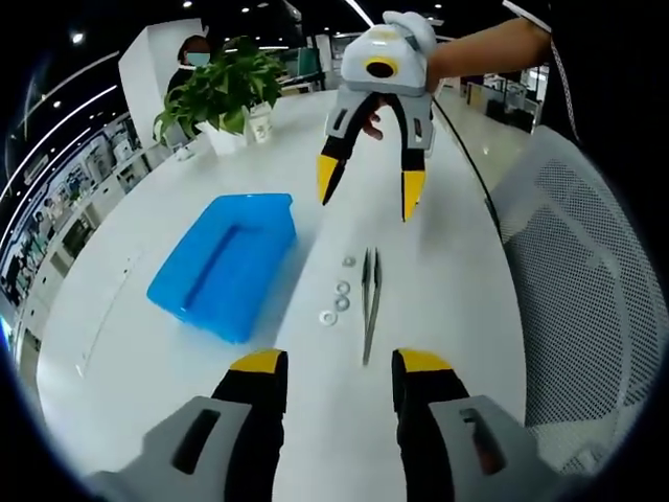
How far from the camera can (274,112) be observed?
909 mm

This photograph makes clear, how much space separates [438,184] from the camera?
0.319 metres

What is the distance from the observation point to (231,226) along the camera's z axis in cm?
28.9

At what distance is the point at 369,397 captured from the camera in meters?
0.142

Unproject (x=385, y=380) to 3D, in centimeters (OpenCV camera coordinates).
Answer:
(3.6, 9.9, 15.0)

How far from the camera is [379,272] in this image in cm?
22.1

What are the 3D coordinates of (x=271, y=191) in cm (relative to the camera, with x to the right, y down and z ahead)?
(-11.5, -10.2, 35.1)

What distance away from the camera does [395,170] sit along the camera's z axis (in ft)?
1.172

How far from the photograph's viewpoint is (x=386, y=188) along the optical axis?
1.050 feet

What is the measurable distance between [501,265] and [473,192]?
14.7 cm

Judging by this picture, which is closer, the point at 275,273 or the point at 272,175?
the point at 275,273

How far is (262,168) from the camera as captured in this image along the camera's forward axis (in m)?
0.423

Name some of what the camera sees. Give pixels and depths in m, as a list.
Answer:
- container [226, 261]: 0.250 m
- tweezers [368, 323]: 0.185 m
- washers [343, 288]: 0.213 m

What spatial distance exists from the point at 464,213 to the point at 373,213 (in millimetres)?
129

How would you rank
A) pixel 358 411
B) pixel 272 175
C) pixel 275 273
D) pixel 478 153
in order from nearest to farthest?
1. pixel 358 411
2. pixel 275 273
3. pixel 272 175
4. pixel 478 153

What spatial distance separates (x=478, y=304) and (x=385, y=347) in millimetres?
102

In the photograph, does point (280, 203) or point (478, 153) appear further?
point (478, 153)

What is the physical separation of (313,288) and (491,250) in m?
0.212
